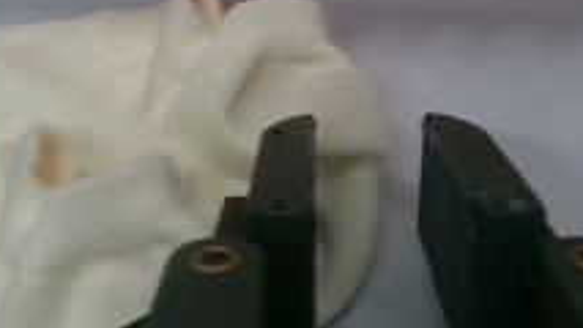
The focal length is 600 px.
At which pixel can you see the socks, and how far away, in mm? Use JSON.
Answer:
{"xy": [17, 189], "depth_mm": 103}

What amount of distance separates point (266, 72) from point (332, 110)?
15mm

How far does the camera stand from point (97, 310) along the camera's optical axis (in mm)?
95

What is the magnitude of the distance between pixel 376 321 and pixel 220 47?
0.180ft

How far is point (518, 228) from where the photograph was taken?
6.9 cm

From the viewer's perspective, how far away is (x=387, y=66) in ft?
0.427

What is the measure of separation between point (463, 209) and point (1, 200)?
84mm

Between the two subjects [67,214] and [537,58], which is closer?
[67,214]

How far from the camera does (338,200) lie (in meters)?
0.095

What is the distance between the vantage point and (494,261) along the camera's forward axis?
2.76 inches

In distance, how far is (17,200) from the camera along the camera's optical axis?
10.3 centimetres

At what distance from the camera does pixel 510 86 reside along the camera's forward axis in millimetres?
120

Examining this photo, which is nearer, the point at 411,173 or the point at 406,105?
the point at 411,173

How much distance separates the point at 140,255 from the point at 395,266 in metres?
0.040

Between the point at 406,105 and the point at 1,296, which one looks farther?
the point at 406,105

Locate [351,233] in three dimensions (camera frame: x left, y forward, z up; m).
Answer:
(-0.010, 0.094, -0.011)

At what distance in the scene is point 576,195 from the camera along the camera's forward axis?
0.348 feet

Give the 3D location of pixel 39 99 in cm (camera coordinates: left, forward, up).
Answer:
(5.4, 12.9, 1.4)
